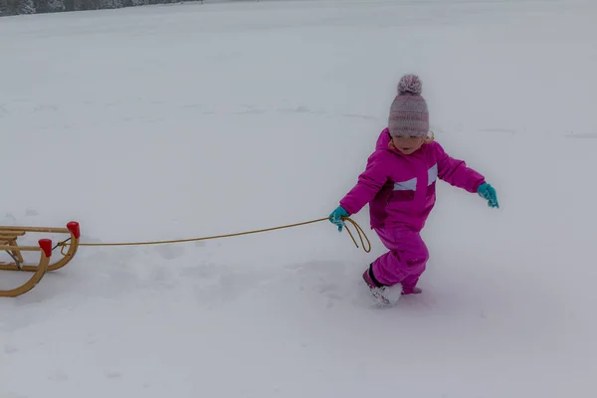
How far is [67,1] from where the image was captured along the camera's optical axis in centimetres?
3553

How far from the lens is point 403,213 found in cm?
293

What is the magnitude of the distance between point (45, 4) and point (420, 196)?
122ft

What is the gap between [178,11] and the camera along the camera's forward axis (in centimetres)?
2875

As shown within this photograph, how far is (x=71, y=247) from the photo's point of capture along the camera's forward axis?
3.39 metres

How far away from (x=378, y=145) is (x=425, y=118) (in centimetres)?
32

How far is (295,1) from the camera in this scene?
1319 inches

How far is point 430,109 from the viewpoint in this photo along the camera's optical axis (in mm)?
7336

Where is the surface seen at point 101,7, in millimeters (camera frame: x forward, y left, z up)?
(36812, 13583, 13239)

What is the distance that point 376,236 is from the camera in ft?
13.4

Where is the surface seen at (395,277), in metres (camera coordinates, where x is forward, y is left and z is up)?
(3.02, -0.55, -0.44)

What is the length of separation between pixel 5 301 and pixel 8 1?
34805 millimetres

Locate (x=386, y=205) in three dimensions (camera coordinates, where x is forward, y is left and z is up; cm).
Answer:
(298, -49, -4)

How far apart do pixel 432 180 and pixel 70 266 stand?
2436 millimetres

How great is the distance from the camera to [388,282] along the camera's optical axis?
121 inches

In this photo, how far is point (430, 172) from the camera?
2.95 meters
